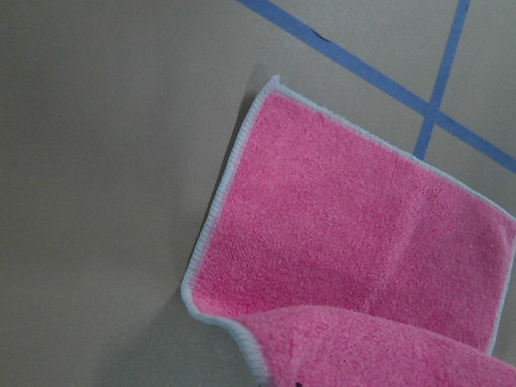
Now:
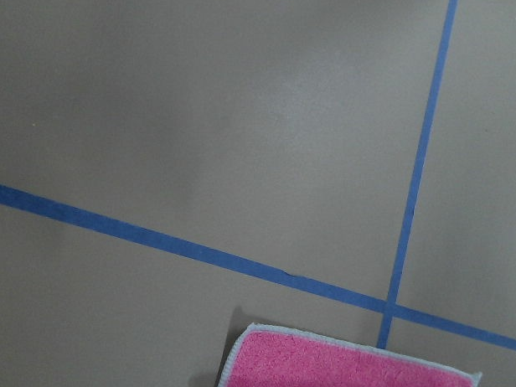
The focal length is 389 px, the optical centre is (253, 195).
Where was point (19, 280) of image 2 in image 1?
out of view
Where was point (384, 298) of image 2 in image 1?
[427, 99]
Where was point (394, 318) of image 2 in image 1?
[435, 126]
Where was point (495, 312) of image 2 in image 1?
out of view
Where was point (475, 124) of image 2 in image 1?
out of view
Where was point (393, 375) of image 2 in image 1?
[433, 191]
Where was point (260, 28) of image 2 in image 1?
out of view
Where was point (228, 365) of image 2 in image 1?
[245, 128]
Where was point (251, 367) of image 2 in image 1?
[271, 139]
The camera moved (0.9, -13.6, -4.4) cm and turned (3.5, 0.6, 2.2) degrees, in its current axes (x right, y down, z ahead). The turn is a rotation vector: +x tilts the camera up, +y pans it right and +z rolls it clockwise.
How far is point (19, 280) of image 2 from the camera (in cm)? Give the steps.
Same point in image 1: out of view, so can't triangulate
Estimated depth ≈ 21.5 cm
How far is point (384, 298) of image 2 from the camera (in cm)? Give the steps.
Same point in image 1: (427, 99)
Lens distortion: small
Corrected for the turn = (427, 99) rotated by (-3.5, -0.6, -2.2) degrees = (417, 118)
Shift in y = 118 − 298 = -180 px
Pixels from centre = 118 − 195 = -77 px
Depth = (focal length × move down − pixels from centre × move ahead) / shift = (389 × (-13.6) − (-77) × (-4.4)) / (-180) = (-5290.4 − 338.8) / (-180) = -5629.2 / (-180) = 31.3 cm
